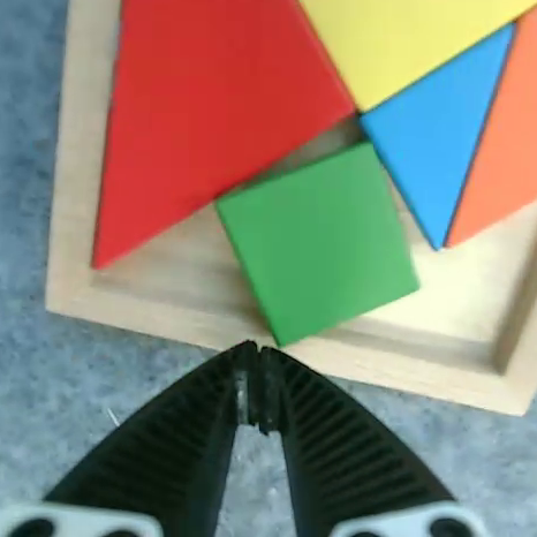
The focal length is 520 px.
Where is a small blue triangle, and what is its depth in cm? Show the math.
Position in the image: (437, 127)
Endpoints: (381, 105), (480, 138)
Apparent span = √((480 - 381)² + (138 - 105)²) = 104 px
Physical span ≈ 2.2 cm
Distance from the camera = focal length · physical span / apparent span = 520 · 2.2 / 104 = 11.0 cm
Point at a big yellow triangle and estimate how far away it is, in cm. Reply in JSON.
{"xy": [408, 23], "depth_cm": 10.0}
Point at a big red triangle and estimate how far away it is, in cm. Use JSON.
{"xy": [202, 112], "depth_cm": 10.6}
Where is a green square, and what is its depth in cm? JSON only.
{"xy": [316, 243], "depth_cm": 11.3}
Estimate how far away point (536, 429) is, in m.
0.140
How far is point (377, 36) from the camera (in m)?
0.101
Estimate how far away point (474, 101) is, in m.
0.104
